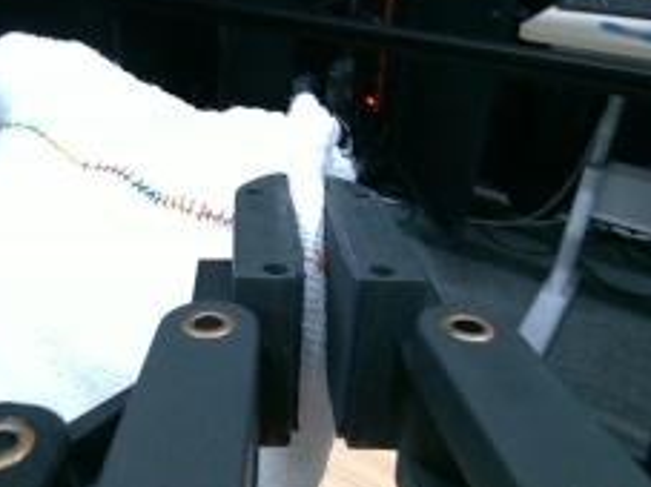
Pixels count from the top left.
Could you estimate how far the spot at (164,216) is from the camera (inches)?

approximately 4.8 inches

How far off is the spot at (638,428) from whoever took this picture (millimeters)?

approximately 1335 millimeters

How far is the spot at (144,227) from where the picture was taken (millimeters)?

approximately 124 millimeters

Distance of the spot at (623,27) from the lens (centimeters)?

approximately 105.4 centimeters

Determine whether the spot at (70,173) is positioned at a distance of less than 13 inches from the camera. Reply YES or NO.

YES

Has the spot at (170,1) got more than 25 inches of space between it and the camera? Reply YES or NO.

YES

